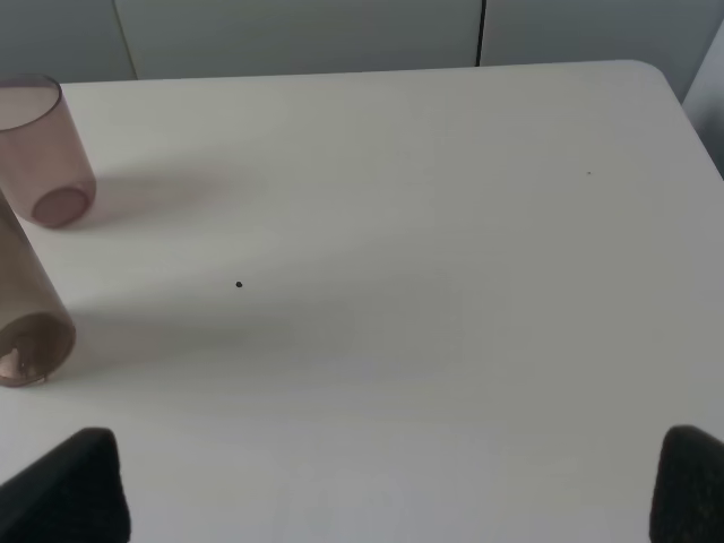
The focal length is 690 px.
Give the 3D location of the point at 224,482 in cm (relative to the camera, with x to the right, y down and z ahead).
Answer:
(-8.3, 12.5, 41.3)

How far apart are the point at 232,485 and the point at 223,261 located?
180mm

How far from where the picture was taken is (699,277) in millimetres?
520

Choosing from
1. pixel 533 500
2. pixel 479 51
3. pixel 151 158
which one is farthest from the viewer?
pixel 479 51

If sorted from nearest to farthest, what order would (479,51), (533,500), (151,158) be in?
(533,500) < (151,158) < (479,51)

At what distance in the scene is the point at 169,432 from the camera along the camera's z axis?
0.435m

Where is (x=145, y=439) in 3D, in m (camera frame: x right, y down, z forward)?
(-0.136, 0.104, 0.432)

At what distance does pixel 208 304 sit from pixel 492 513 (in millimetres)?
241

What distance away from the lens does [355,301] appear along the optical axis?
0.503 meters

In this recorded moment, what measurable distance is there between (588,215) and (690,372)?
0.506 feet

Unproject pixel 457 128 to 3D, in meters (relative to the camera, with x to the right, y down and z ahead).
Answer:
(0.086, -0.134, 0.640)

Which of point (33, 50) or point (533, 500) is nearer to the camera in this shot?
point (533, 500)

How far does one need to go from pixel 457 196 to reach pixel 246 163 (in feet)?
0.607

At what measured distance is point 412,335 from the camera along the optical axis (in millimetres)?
484

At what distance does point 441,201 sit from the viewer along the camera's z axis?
574 millimetres

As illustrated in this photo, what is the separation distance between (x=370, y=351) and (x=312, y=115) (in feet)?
0.897

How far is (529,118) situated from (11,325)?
46.8 cm

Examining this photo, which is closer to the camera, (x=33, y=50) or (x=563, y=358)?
(x=563, y=358)

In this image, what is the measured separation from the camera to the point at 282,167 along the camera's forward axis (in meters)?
0.600

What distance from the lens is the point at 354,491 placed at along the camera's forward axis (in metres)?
0.410

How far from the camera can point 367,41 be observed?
2.700 feet

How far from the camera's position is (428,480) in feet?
1.361

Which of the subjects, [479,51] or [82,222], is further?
[479,51]
